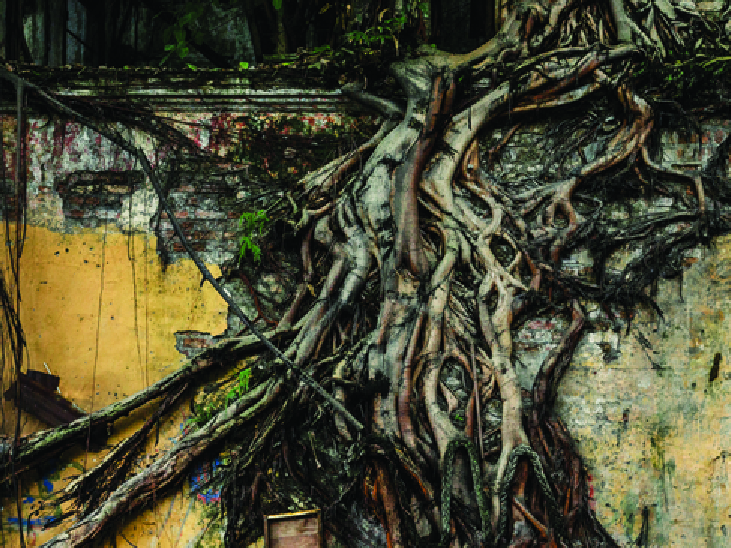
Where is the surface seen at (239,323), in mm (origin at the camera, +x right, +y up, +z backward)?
(-731, -297, -6349)

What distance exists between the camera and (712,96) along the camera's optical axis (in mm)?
5979

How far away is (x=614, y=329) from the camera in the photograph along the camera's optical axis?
5.96 meters

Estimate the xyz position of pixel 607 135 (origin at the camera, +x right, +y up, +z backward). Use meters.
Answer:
(1.43, 0.82, -6.15)

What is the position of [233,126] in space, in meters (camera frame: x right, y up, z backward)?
(-0.77, 0.87, -6.53)

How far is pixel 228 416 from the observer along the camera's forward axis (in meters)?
6.09

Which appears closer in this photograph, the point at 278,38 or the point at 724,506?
the point at 724,506

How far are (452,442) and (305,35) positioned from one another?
2.79 m

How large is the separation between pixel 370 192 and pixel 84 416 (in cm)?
210

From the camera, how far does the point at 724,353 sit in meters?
5.82

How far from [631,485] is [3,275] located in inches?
153

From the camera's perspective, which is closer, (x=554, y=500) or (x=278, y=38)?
(x=554, y=500)

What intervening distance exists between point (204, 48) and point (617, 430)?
12.5ft

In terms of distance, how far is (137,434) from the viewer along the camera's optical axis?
20.6ft

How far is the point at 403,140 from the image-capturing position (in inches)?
247

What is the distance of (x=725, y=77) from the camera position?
5923 millimetres

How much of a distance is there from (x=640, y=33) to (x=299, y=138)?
2.12m

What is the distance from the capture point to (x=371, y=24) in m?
6.46

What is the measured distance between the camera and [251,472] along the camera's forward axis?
19.9 ft

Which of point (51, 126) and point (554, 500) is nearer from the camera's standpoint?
point (554, 500)

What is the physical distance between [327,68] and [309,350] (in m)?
1.69
